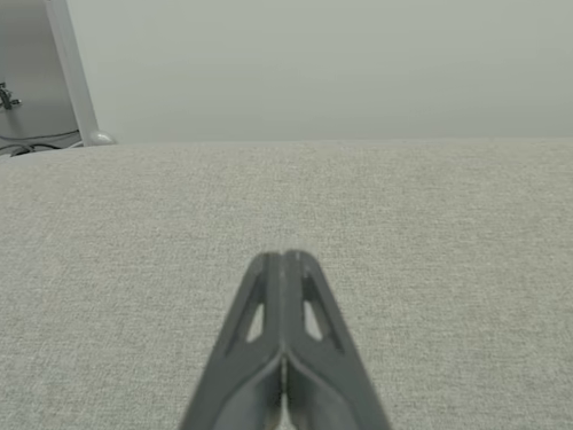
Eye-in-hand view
1. How far off is the spot at column 62, row 282 from whoever took this picture? In mm, please. Answer in JSON.
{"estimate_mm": 312}
2. How far off is the spot at column 541, row 1 from whoever took this picture? In mm, please. Answer in JSON.
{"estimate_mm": 536}
3. How far off is the spot at column 112, row 390 from whoever took this picture? In mm, please. Answer in JSON.
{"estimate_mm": 250}
4. How far off is the spot at column 558, row 172 from whoever took this picture? In mm, please. Answer in JSON.
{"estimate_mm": 381}
5. How far off is the spot at column 368, row 193 from whoever took this picture? In mm, please. Answer in JSON.
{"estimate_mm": 366}
6. How far off is the spot at column 360, row 322 from whoever took this picture? In mm, please. Answer in JSON.
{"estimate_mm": 273}
7. Checking: how far is the spot at column 76, row 7 from my camera right now? In mm, please. Answer in JSON.
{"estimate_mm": 535}
